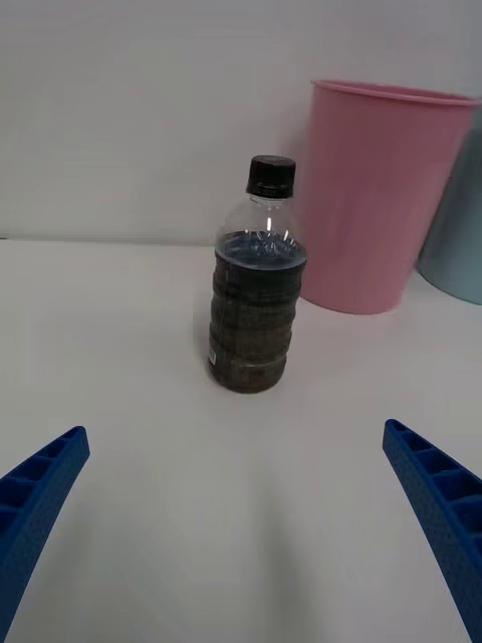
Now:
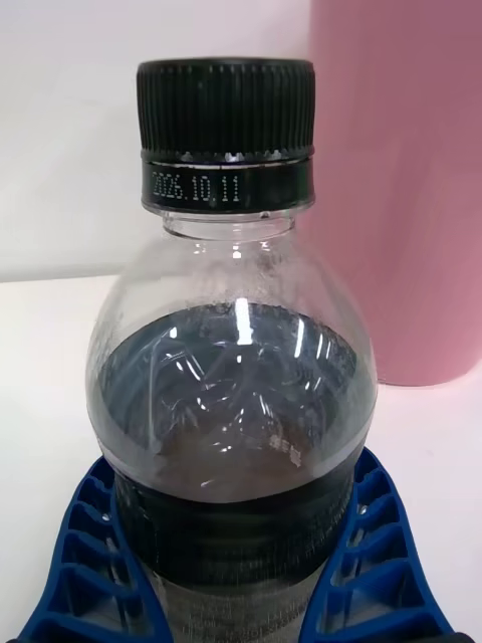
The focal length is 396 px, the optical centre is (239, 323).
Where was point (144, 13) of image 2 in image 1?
[219, 94]
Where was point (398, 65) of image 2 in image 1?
[345, 142]
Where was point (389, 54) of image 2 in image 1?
[341, 137]
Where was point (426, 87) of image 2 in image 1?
[356, 153]
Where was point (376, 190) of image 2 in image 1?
[335, 197]
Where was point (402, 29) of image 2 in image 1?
[346, 128]
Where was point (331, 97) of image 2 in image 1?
[316, 152]
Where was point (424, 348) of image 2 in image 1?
[359, 287]
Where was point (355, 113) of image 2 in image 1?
[327, 160]
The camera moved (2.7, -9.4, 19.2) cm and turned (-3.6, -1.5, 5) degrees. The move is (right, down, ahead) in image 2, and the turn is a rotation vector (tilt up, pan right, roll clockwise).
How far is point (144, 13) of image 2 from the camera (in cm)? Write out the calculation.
Match in image 1: (219, 94)
Lens distortion: small
With the camera's turn undone = (219, 94) rotated by (3.6, 1.5, -5) degrees = (207, 62)
Disparity in x = 207 - 144 = 63 px
Pixels from centre = 207 - 239 = -32 px
Depth = (focal length · move right - pixels from centre · move ahead) / disparity = (396 · 2.7 - (-32) · 19.2) / 63 = (1069.2 - (-614.4)) / 63 = 1683.6 / 63 = 26.7 cm
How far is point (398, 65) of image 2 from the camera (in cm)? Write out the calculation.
Match in image 1: (345, 142)
Lens distortion: small
With the camera's turn undone = (345, 142) rotated by (3.6, 1.5, -5) degrees = (342, 100)
Disparity in x = 342 - 398 = -56 px
Pixels from centre = 342 - 239 = 103 px
Depth = (focal length · move right - pixels from centre · move ahead) / disparity = (396 · 2.7 - 103 · 19.2) / (-56) = (1069.2 - 1977.6) / (-56) = -908.4 / (-56) = 16.2 cm
